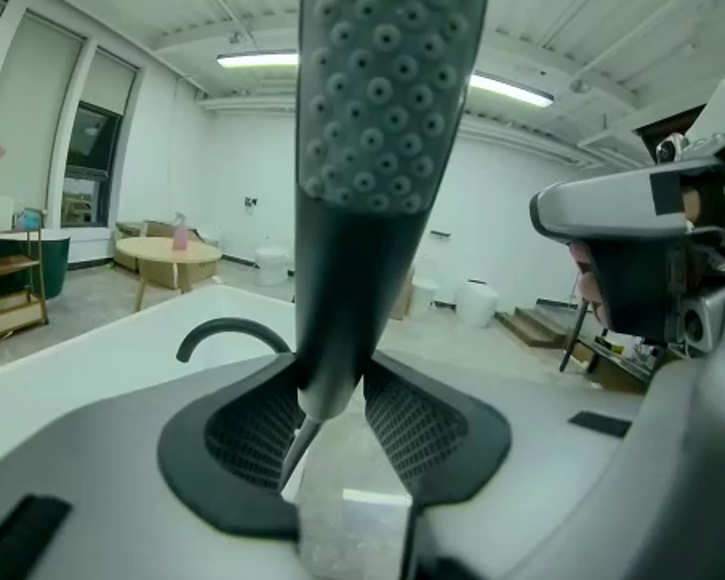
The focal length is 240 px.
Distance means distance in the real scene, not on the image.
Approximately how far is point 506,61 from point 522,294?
305.7 centimetres

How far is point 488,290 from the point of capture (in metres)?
3.02

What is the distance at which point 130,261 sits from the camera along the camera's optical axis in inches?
76.80

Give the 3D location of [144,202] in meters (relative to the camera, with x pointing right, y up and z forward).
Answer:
(-2.726, 0.998, 2.183)

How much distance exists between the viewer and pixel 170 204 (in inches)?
102.46

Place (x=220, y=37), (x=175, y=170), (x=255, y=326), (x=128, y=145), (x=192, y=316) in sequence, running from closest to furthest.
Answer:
1. (x=255, y=326)
2. (x=192, y=316)
3. (x=220, y=37)
4. (x=128, y=145)
5. (x=175, y=170)

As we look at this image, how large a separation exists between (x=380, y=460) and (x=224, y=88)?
4.64 meters

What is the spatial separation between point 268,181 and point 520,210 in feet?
12.16

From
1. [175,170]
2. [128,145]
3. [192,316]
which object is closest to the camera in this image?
[192,316]

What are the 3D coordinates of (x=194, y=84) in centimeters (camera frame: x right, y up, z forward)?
(-223.5, 273.1, 204.5)

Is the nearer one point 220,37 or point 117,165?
point 220,37

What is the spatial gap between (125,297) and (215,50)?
289.0 centimetres

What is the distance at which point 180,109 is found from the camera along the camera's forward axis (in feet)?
7.07

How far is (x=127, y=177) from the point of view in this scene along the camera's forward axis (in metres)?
1.82

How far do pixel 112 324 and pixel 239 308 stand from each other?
60.2cm

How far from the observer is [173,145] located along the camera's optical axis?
2.30 m

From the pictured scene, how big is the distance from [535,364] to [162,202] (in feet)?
15.89

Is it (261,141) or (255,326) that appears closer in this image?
(255,326)

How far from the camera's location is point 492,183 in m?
3.03

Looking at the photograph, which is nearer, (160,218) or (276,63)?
(276,63)

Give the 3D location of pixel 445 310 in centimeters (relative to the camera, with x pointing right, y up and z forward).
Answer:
(116.8, -29.7, 344.0)

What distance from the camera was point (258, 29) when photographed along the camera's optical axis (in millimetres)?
1250

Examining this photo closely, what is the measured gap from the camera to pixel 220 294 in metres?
1.13
